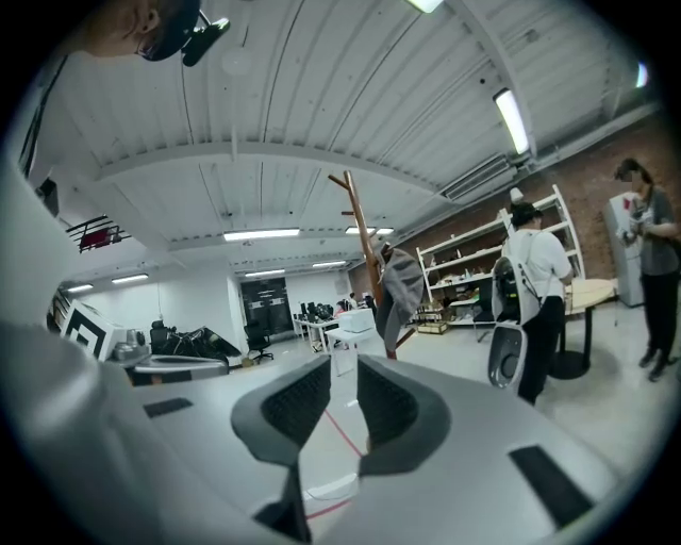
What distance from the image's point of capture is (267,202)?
2.243 m

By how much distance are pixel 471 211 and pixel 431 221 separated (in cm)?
103.4

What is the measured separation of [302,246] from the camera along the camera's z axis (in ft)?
14.042

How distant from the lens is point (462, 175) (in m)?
2.226

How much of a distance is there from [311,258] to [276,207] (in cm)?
272.7

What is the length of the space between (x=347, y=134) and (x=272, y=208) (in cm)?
161.0

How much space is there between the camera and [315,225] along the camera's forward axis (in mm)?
3340

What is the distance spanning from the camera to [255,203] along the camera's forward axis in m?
2.175

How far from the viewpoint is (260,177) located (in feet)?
5.610

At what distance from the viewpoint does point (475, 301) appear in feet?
8.059

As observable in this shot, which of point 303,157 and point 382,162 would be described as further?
point 382,162

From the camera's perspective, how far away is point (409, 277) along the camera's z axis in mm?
407

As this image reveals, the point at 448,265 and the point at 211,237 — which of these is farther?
the point at 448,265

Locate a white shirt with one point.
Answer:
(547, 259)

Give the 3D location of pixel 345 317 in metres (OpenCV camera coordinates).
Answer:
(0.046, 0.588, 2.089)

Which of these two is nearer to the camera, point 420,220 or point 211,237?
point 211,237

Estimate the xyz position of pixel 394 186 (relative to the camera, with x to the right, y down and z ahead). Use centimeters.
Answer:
(89.9, -149.0, 249.4)

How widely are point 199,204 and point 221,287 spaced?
2493 mm
